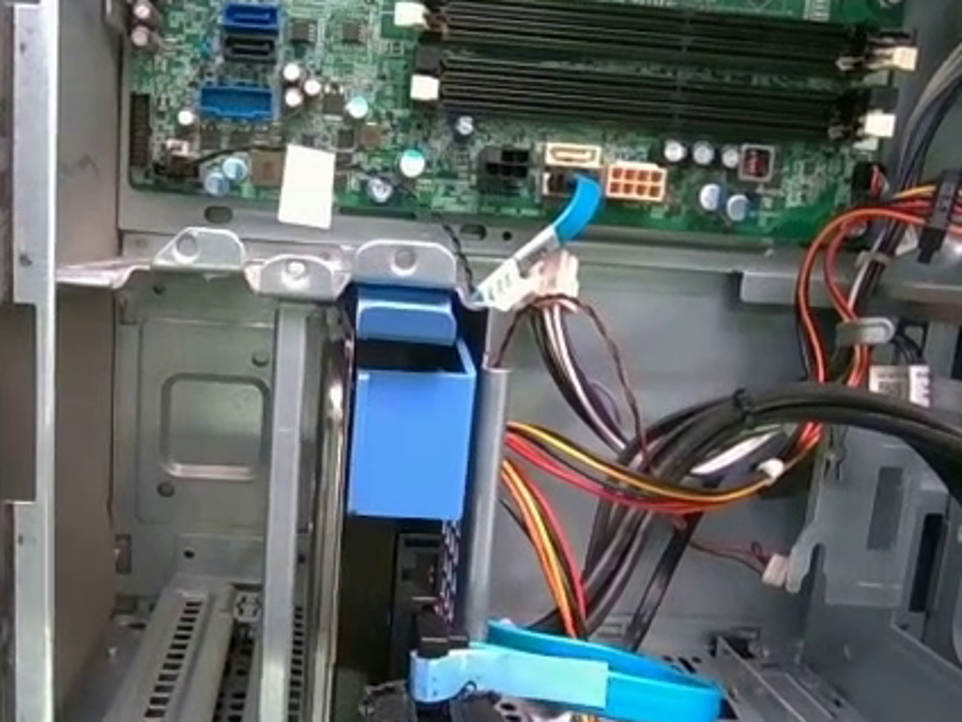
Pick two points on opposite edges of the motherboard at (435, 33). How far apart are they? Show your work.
Actual size ~ 24.1 cm
Opposite edges: (125, 26), (908, 45)
Size in pixels = sqrt((908 - 125)**2 + (45 - 26)**2) = 783 px
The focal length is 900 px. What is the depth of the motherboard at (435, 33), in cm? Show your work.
Distance = focal length * actual size / size in pixels = 900 * 24.1 / 783 = 27.7 cm
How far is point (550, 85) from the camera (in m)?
0.283
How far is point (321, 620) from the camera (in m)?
0.170
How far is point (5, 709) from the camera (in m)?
0.150
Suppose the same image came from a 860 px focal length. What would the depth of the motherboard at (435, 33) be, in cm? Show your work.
Distance = focal length * actual size / size in pixels = 860 * 24.1 / 783 = 26.5 cm
